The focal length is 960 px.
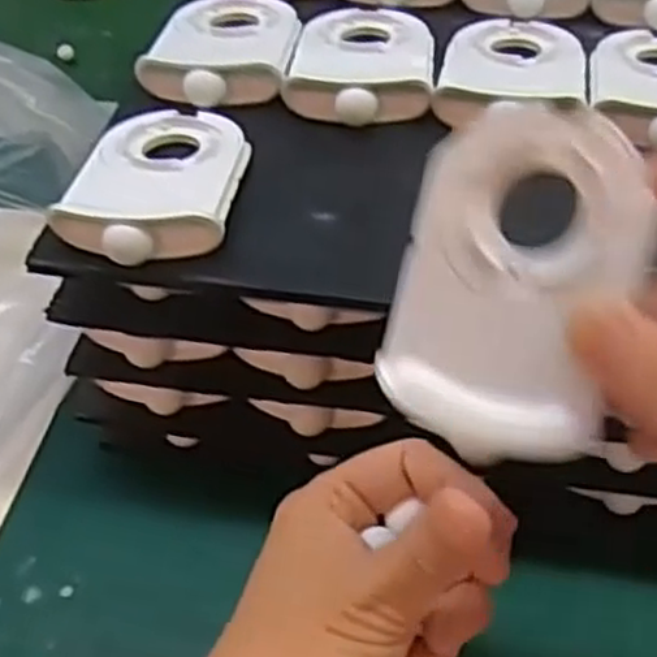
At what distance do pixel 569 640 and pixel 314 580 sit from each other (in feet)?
0.38

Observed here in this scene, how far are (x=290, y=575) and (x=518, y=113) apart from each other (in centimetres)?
14.6

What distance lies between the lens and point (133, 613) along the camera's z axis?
1.200 ft

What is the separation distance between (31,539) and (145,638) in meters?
0.07

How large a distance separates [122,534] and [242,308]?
0.11 metres

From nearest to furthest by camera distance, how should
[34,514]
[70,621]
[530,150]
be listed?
[530,150]
[70,621]
[34,514]

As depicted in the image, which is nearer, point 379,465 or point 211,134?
point 379,465

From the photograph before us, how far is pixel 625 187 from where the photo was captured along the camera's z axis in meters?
0.23

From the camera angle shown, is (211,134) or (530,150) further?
(211,134)

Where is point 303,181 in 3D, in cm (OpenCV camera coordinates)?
(-0.9, -5.4, 35.9)

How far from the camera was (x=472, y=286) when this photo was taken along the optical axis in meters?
0.24

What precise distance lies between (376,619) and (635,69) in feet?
0.82

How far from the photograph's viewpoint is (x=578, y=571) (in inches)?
13.85

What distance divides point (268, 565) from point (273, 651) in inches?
1.20

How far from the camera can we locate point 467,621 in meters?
0.29

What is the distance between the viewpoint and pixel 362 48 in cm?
41.0

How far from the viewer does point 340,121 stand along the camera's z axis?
37.9 centimetres

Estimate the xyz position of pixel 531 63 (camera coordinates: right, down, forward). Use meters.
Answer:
(0.083, -0.109, 0.394)

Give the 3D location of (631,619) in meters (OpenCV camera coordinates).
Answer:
(0.110, 0.106, 0.342)

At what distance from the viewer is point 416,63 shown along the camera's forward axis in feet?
1.31

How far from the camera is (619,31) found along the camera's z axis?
416 millimetres

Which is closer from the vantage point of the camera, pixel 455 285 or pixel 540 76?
pixel 455 285

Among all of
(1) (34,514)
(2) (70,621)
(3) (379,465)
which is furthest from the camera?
(1) (34,514)
